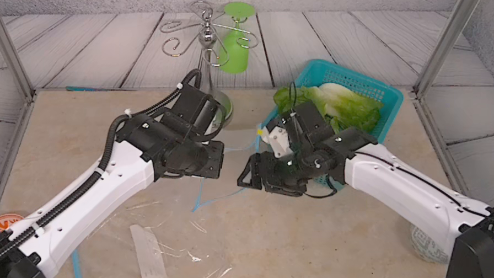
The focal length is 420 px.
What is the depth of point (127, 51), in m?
1.176
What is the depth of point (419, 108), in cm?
121.6
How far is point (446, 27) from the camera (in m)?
1.102
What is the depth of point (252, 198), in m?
1.005
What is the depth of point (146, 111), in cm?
62.0
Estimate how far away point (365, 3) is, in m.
1.062
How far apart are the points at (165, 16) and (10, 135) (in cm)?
56.1
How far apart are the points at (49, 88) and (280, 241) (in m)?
0.818
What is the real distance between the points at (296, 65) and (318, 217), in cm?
46.1
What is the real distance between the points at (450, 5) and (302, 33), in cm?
37.1
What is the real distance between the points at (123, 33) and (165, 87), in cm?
21.9
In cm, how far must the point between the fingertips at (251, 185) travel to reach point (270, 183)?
11.0
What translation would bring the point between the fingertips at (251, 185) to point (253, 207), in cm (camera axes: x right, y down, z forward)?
2.0, 7.2, 12.9
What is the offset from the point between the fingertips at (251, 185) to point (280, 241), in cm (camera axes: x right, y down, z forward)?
7.5, 13.8, 7.7
